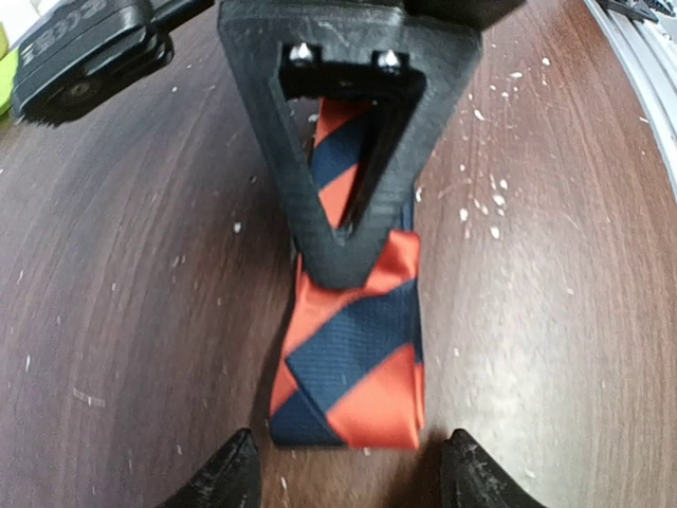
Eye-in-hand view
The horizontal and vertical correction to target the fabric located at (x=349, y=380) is 0.1 cm left and 3.0 cm up.
